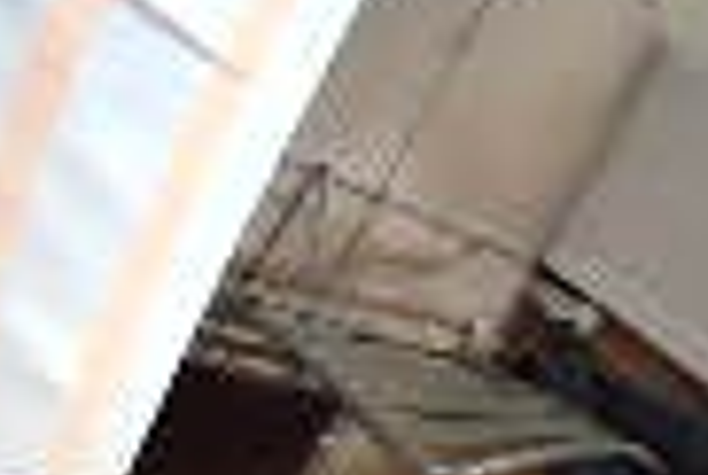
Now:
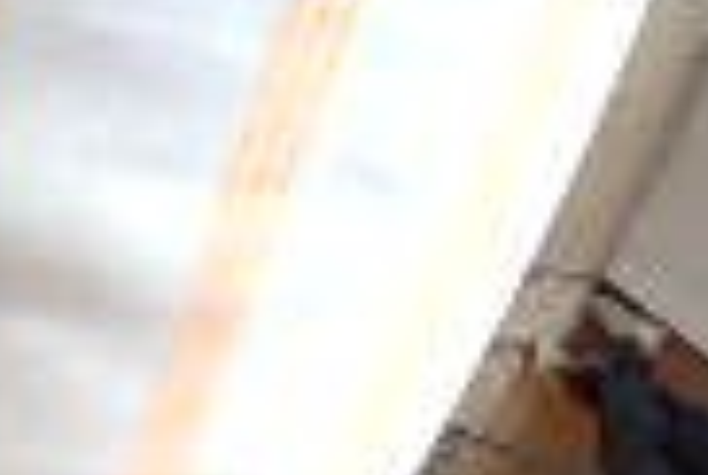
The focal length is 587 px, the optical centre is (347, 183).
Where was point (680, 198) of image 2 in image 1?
[622, 189]
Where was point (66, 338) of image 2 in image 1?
out of view
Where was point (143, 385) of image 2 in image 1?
out of view
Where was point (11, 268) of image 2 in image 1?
out of view
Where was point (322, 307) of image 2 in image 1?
out of view
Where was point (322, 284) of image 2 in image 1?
out of view
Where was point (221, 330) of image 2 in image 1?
out of view
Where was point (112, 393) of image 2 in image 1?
out of view
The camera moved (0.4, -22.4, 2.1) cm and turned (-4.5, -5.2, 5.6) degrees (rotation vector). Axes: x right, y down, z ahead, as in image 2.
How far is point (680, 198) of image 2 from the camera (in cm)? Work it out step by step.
Match in image 1: (622, 189)
Lens distortion: too large to triangulate
Depth by eye ≈ 145.2 cm
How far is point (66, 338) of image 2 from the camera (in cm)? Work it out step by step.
Match in image 1: out of view, so can't triangulate
Depth by eye ≈ 11.3 cm
